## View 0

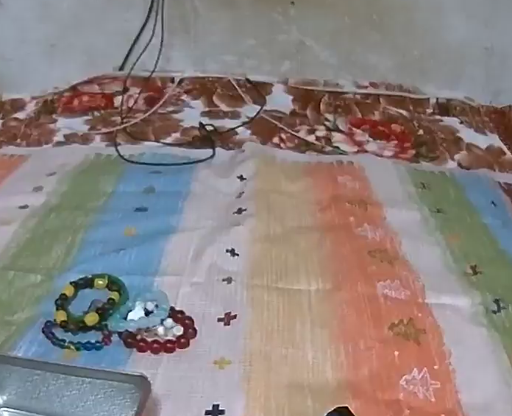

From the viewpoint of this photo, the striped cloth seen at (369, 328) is 43.5 cm away.
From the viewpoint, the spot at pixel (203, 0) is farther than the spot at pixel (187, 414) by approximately 69.0 cm.
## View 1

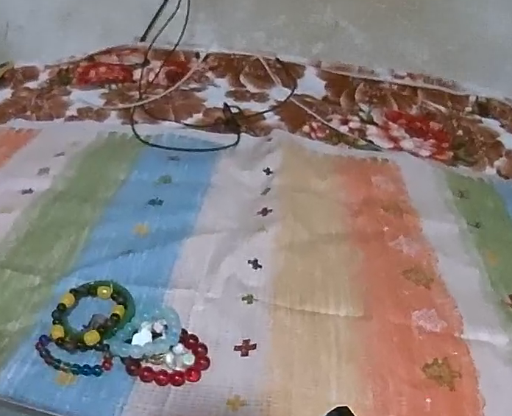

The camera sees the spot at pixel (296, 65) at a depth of 96.3 cm.
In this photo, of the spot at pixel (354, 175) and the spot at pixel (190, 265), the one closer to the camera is the spot at pixel (190, 265).
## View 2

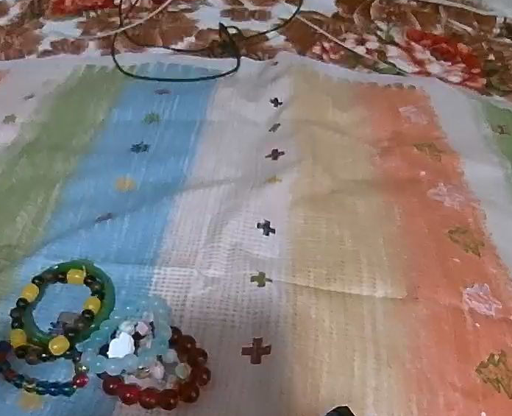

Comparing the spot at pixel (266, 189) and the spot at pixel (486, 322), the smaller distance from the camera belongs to the spot at pixel (486, 322).
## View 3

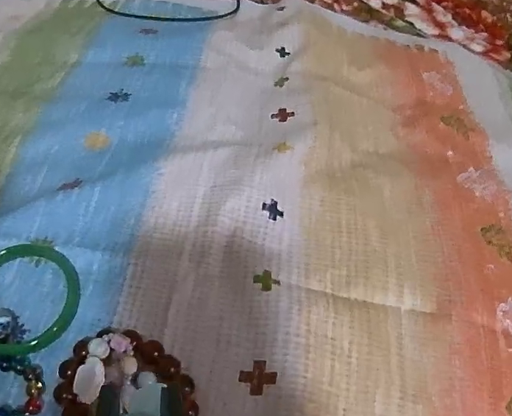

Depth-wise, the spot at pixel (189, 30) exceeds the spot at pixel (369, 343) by 22.2 cm.
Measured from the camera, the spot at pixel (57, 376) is 20.8 cm away.
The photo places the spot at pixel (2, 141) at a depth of 32.3 cm.
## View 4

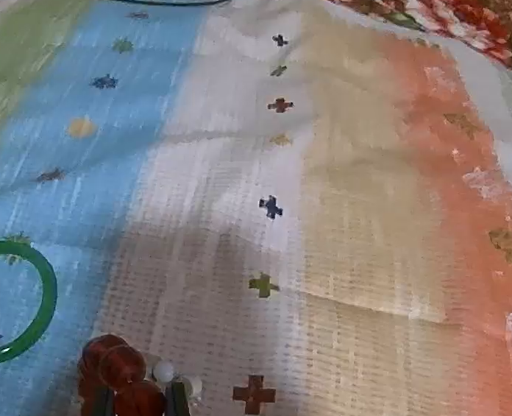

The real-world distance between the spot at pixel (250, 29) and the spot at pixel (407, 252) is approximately 27.5 cm.
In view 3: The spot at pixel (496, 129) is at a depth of 44.9 cm.
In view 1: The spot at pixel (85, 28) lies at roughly 99.9 cm from the camera.
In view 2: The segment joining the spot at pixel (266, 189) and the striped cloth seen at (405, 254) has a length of 13.5 cm.
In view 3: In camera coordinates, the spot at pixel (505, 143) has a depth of 43.6 cm.
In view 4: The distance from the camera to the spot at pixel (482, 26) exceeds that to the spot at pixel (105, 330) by 38.2 cm.
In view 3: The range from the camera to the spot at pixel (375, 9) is 59.2 cm.
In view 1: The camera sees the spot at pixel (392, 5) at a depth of 92.8 cm.
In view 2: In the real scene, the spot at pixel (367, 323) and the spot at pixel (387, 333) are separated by 1.7 cm, point to point.
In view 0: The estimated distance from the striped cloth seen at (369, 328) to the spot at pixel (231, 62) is 81.8 cm.
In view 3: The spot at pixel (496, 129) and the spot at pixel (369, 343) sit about 33.1 cm from each other.
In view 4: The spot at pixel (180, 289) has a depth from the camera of 22.9 cm.
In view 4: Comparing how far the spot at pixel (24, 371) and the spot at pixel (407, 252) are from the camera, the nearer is the spot at pixel (24, 371).
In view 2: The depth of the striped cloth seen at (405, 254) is 36.9 cm.
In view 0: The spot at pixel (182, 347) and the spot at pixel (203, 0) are 88.7 cm apart.
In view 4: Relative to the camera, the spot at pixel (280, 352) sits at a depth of 21.5 cm.
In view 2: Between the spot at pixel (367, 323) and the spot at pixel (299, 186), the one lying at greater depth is the spot at pixel (299, 186).
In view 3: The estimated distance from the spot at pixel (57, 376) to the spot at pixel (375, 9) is 60.6 cm.
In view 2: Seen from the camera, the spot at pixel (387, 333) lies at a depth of 30.7 cm.
